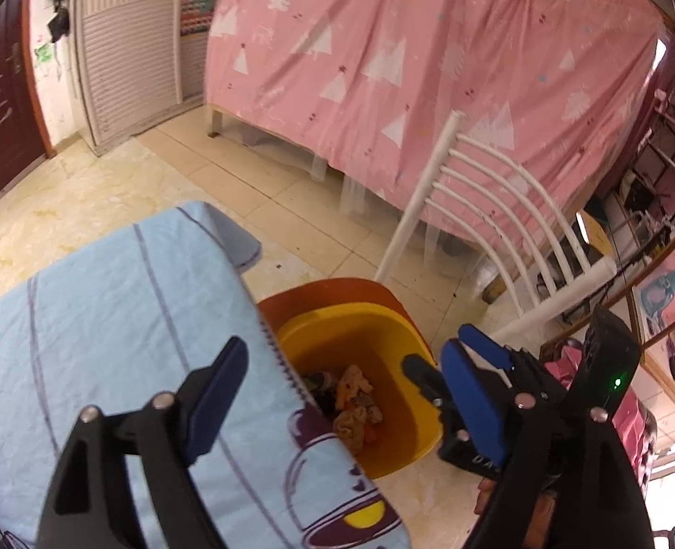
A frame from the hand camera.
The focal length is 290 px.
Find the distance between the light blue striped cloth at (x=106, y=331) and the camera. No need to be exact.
Somewhere near 20 cm.
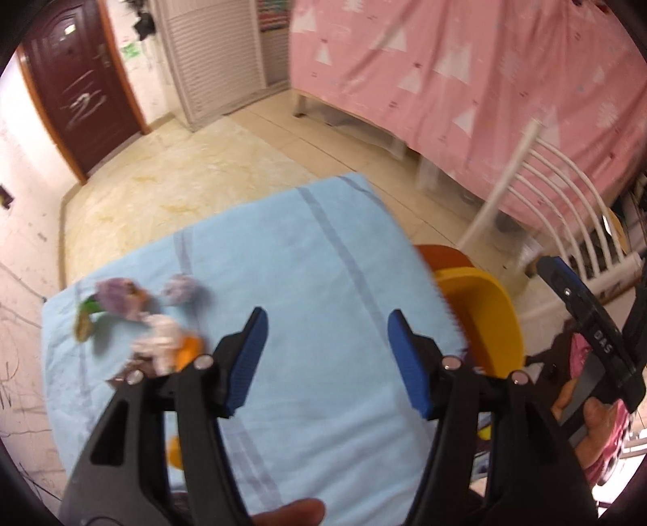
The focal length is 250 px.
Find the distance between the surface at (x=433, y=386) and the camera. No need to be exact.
Somewhere near 7 cm.
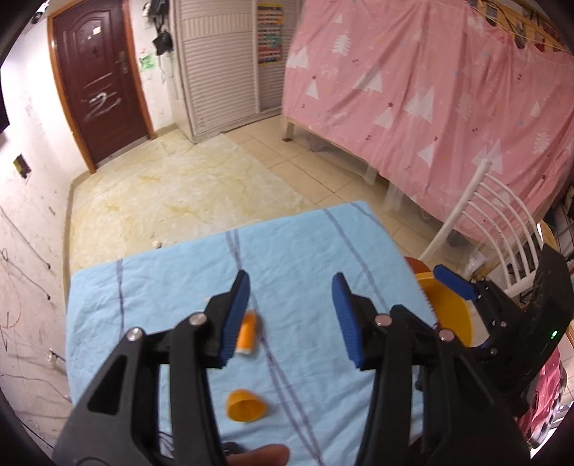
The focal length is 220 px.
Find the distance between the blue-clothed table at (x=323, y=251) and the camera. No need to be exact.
Somewhere near 33 cm.
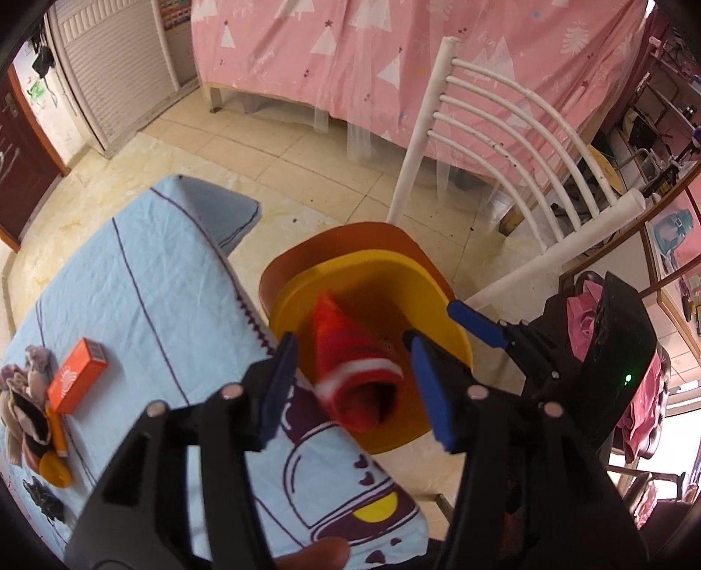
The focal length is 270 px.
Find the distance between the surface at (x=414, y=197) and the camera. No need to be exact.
Somewhere near 124 cm.
